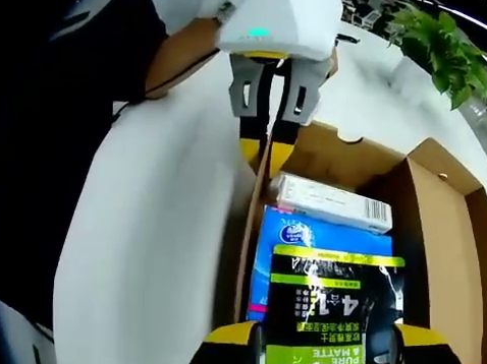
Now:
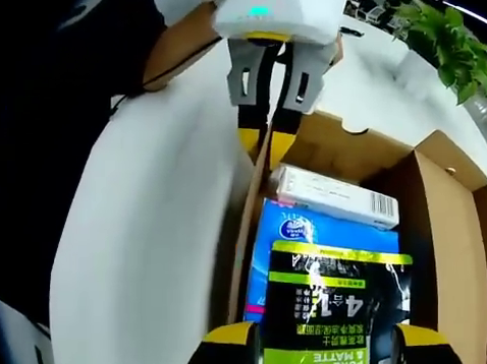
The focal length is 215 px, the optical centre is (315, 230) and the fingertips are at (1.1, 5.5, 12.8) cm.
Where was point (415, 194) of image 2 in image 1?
[407, 200]
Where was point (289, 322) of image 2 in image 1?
[290, 320]
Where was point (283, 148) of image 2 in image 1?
[282, 158]
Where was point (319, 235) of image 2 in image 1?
[316, 239]
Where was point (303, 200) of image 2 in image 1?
[301, 207]
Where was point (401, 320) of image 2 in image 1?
[395, 319]
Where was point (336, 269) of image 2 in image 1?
[333, 271]
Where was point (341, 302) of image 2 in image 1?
[338, 301]
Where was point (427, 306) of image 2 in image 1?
[419, 306]
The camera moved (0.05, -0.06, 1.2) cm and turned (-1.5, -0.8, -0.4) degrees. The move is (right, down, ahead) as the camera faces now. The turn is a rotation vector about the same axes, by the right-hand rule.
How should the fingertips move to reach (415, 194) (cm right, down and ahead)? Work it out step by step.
Same point in image 1: (407, 200)
Lens distortion: small
Corrected for the turn = (407, 200) rotated by (1.5, 0.8, 0.4) degrees = (411, 195)
Disparity in x = 411 − 415 = -4 px, too small to triangulate
Depth ≈ 19.9 cm
Right of the camera ≈ 10.0 cm
Down from the camera ≈ -3.6 cm
From the fingertips = (right, down, depth) − fingertips = (10.0, -3.6, 19.9) − (1.1, 5.5, 12.8) = (8.9, -9.1, 7.1) cm
Is that point where the fingertips would close? no
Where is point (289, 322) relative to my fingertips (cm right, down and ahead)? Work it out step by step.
Same point in image 1: (290, 320)
Lens distortion: small
Corrected for the turn = (290, 320) rotated by (1.5, 0.8, 0.4) degrees = (293, 313)
Disparity in y = 313 − 322 = -9 px, too small to triangulate
Depth ≈ 13.4 cm
Right of the camera ≈ -1.7 cm
Down from the camera ≈ 6.2 cm
From the fingertips = (right, down, depth) − fingertips = (-1.7, 6.2, 13.4) − (1.1, 5.5, 12.8) = (-2.8, 0.7, 0.6) cm
Is that point where the fingertips would close? maybe
